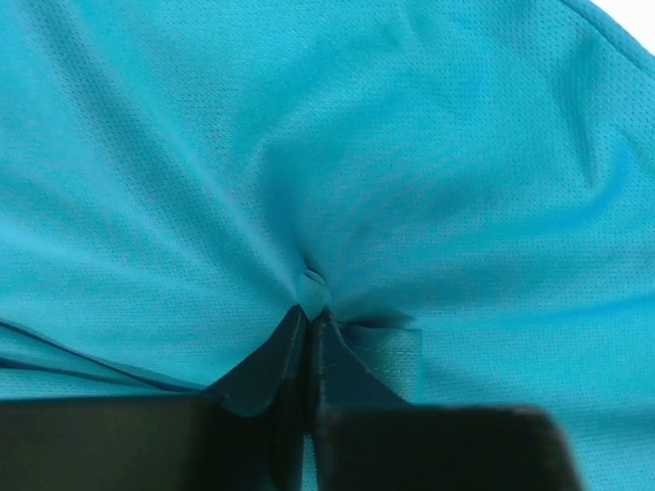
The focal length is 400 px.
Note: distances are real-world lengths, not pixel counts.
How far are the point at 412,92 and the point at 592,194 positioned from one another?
6.6 cm

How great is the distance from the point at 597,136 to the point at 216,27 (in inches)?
4.68

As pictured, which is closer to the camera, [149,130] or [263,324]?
[149,130]

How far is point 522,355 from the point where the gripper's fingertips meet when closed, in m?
0.080

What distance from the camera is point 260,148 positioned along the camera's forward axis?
12.7cm

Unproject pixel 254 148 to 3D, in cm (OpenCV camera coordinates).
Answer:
(-2.6, -3.2, 12.7)

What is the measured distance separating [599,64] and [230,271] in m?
0.131

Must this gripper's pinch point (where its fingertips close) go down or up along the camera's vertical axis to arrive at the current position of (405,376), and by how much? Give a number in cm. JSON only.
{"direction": "down", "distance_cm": 2.1}

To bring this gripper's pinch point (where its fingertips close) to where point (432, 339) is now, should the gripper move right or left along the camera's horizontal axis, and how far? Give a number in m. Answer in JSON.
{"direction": "right", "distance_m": 0.045}

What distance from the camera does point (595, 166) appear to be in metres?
0.123

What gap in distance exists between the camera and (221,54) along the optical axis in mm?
119

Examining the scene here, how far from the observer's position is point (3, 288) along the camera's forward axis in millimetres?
142

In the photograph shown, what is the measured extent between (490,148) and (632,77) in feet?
0.141

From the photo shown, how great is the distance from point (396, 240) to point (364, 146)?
33 mm

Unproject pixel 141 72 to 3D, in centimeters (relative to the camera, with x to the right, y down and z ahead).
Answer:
(-5.9, -5.4, 12.1)

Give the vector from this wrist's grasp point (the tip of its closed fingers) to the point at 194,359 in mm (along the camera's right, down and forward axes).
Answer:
(-46, 18, 5)

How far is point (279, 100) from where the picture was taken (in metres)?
0.123

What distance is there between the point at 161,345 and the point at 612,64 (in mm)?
175

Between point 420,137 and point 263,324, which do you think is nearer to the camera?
point 420,137

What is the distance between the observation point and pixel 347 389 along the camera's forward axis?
0.076 m

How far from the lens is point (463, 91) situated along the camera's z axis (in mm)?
119

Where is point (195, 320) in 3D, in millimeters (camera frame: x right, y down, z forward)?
(-51, 27, 148)

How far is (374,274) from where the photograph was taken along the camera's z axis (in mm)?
140

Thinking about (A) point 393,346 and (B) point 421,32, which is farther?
(A) point 393,346

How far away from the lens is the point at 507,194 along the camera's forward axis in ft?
0.417
